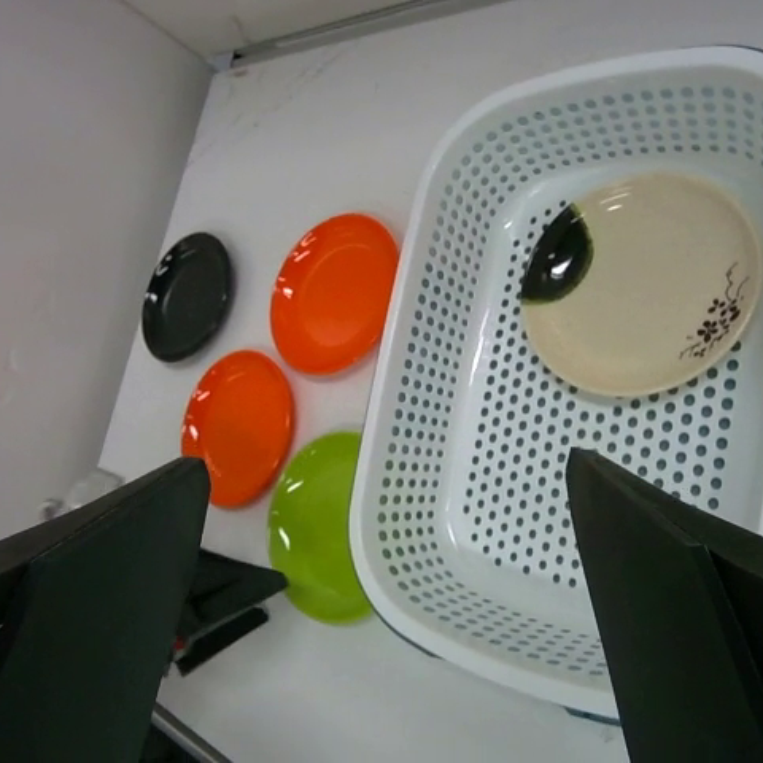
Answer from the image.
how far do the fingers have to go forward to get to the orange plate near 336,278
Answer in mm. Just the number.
366
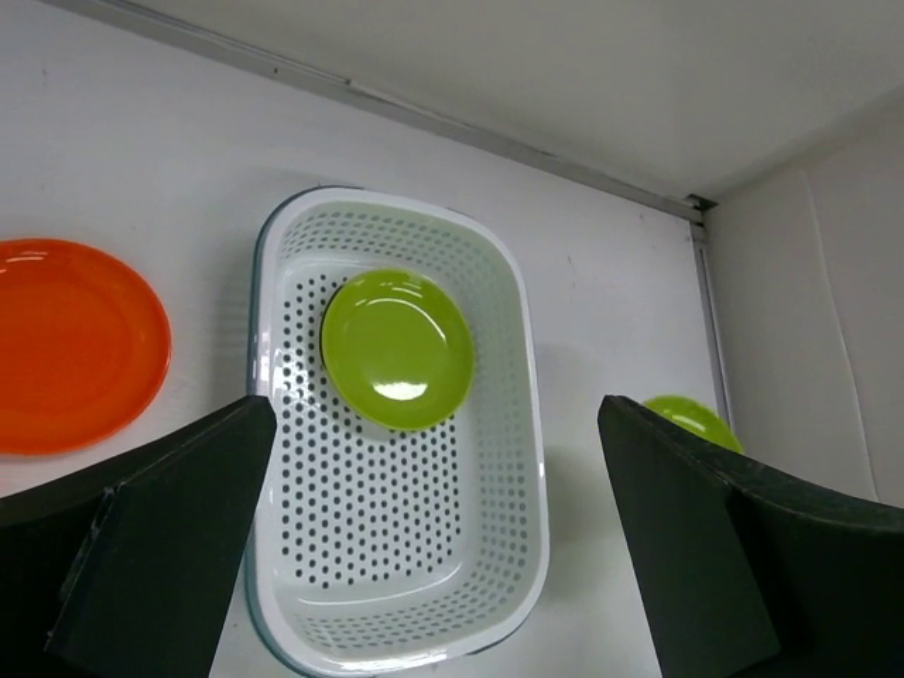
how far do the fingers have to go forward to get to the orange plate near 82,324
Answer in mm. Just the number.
181
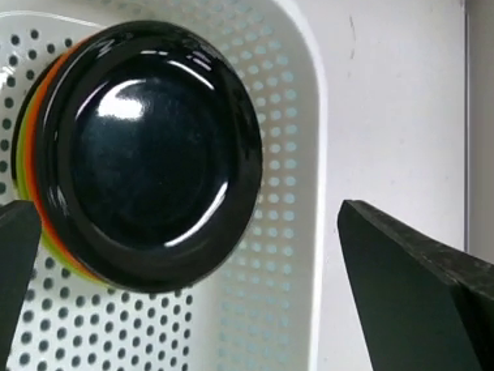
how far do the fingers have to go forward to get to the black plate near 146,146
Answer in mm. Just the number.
105
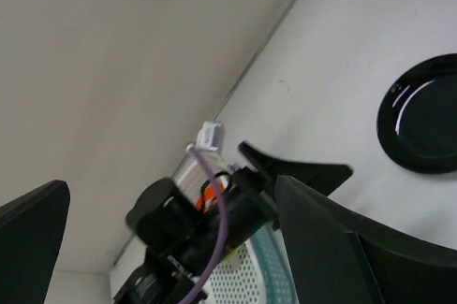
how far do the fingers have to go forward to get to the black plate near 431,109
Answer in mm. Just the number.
232
